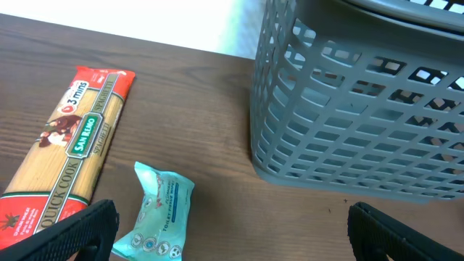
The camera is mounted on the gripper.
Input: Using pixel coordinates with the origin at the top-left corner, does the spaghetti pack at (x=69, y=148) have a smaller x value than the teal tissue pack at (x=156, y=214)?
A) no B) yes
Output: B)
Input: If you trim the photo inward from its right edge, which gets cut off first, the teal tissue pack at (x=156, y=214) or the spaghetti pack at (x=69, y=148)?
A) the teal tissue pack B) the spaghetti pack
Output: A)
